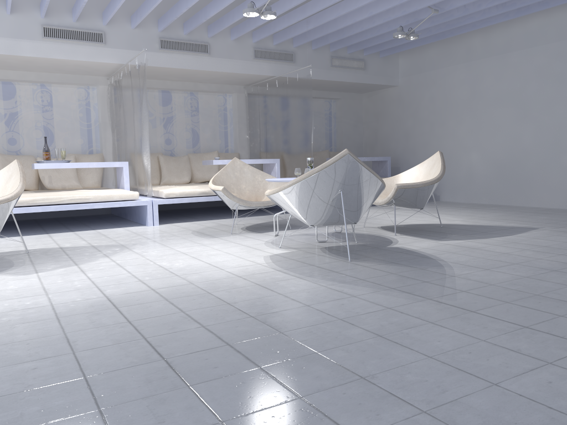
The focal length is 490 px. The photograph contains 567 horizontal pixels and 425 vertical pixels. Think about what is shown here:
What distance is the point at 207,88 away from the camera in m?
7.95

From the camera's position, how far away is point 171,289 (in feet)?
8.78

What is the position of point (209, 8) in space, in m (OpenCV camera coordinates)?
(-0.88, -2.44, 5.87)

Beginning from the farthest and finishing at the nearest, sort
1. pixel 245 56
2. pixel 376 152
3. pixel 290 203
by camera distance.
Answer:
pixel 376 152, pixel 245 56, pixel 290 203

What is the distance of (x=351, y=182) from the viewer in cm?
340

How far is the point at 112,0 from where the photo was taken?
18.4ft

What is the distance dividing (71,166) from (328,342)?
16.3 ft

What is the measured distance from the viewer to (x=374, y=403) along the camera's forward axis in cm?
136

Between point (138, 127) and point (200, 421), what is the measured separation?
16.9 feet

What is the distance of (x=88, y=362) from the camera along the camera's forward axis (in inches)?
66.8

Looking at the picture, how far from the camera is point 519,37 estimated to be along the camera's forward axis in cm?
671

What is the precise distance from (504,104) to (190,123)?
4.78m

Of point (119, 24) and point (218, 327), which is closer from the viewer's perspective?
point (218, 327)

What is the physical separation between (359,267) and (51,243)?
9.60 ft

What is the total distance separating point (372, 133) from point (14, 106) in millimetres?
6028

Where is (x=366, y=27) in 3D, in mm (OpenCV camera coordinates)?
(1115, -2488, 6616)

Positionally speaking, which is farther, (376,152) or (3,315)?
(376,152)

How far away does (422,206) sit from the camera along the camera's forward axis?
460cm

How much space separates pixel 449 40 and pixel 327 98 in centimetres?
240

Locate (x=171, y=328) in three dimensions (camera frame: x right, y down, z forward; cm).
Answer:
(-46, 48, 203)

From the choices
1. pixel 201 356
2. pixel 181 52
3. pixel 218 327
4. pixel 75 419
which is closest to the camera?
pixel 75 419

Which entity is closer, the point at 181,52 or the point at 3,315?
the point at 3,315

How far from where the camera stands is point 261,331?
6.46 ft
